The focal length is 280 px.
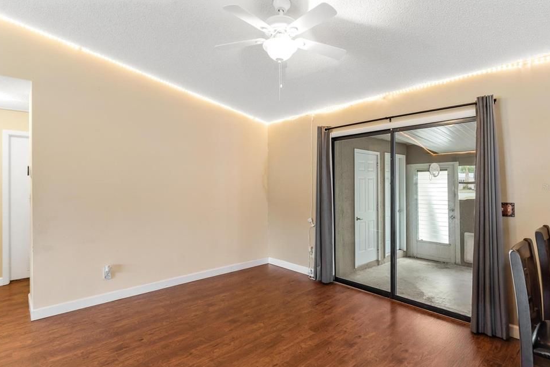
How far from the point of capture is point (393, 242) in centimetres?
359

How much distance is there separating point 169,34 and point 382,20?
198 centimetres

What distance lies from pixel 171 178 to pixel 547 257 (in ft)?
13.5

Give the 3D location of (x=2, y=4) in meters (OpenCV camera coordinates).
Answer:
(-2.48, -1.62, 2.59)

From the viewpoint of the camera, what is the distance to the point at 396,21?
86.3 inches

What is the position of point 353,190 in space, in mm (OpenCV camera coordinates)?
(1219, 110, 4278)

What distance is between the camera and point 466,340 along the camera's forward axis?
8.35 ft

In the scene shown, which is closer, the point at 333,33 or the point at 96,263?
the point at 333,33

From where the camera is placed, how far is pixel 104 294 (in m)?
3.43

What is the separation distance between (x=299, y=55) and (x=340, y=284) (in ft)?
10.4

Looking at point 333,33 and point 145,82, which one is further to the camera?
point 145,82

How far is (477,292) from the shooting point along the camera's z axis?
2676mm

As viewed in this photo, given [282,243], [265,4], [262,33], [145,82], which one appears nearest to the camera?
[265,4]

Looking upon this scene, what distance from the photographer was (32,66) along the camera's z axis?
3.02 metres

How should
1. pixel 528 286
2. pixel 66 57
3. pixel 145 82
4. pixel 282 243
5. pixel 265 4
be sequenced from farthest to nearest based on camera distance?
pixel 282 243 → pixel 145 82 → pixel 66 57 → pixel 265 4 → pixel 528 286

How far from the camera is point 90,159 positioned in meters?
3.38

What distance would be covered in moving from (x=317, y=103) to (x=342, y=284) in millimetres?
2714

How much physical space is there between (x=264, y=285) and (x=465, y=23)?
12.2 feet

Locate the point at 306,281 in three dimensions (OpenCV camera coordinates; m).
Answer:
(0.48, 1.51, 4.22)

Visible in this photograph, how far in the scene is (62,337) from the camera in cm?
267

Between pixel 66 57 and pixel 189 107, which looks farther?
pixel 189 107

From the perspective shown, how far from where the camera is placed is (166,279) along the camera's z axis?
3977 millimetres

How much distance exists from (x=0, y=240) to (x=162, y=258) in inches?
93.1
